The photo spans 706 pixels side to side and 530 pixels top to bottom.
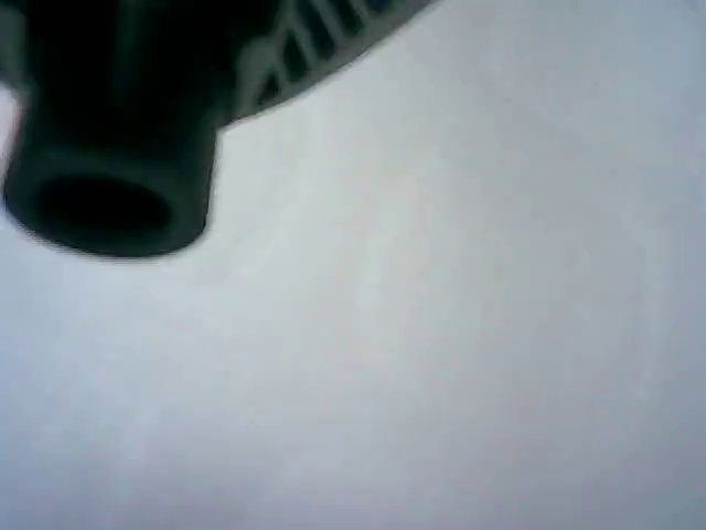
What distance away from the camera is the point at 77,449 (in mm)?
242

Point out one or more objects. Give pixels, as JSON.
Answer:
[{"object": "black sleeve", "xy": [107, 188]}]

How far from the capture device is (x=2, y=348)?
221 mm

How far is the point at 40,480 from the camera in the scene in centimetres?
25.1

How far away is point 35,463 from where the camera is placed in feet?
0.809

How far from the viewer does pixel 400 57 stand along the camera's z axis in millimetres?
169

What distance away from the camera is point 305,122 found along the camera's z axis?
0.178m

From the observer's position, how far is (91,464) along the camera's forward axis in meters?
0.246

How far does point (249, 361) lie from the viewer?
0.219 m

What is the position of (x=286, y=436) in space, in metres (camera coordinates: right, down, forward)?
(-0.037, 0.081, 0.235)

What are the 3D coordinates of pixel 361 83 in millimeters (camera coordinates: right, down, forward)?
(-1, -63, 173)
